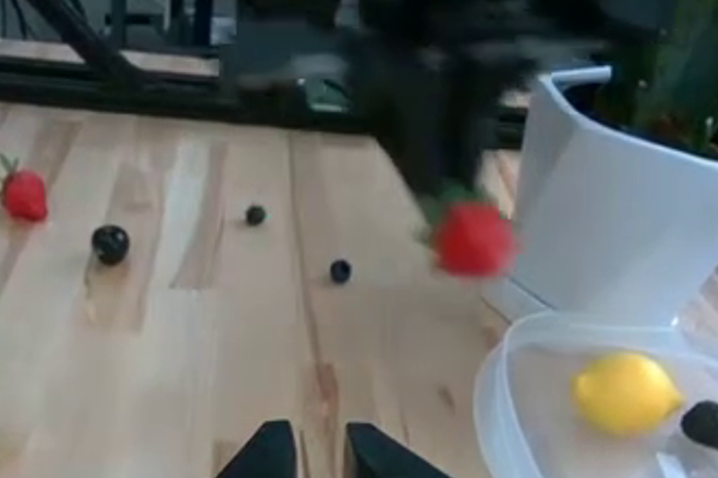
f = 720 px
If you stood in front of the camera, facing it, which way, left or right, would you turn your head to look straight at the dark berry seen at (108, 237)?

right

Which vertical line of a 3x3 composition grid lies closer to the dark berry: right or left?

left

